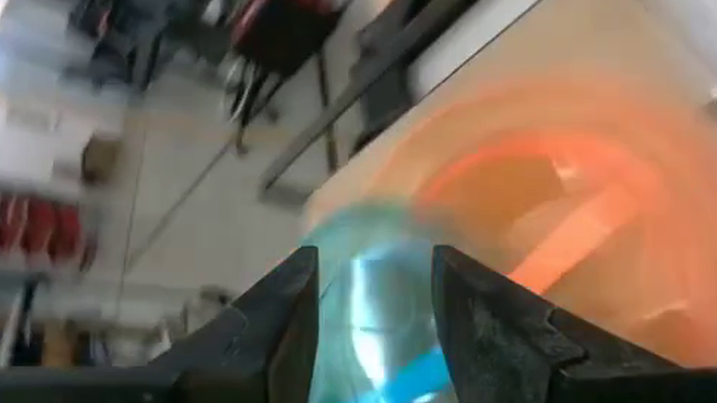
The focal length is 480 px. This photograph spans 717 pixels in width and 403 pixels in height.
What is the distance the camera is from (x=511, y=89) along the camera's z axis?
17.6cm

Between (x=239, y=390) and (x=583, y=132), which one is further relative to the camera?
(x=583, y=132)

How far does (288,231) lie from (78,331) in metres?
1.372

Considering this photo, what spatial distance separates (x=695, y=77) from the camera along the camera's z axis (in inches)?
5.30

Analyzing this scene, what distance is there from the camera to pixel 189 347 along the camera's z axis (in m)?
0.061

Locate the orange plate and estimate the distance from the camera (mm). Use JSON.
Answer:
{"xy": [589, 198], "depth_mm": 144}

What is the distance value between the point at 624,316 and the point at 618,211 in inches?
1.14

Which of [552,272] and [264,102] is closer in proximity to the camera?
[552,272]

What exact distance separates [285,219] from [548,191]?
2277 mm

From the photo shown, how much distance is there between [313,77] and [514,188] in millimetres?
2431

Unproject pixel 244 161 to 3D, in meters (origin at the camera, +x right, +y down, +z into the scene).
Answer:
(-0.715, -0.250, 2.947)

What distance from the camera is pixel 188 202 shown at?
362.9 cm

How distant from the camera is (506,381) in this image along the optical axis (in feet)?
0.248

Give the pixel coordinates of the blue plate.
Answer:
(372,285)

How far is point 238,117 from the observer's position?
2.948 meters

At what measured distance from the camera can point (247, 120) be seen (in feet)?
10.005

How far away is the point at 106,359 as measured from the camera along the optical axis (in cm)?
279.3

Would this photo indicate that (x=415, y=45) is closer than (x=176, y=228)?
Yes

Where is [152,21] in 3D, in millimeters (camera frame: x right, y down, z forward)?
(-1173, -1025, 2632)
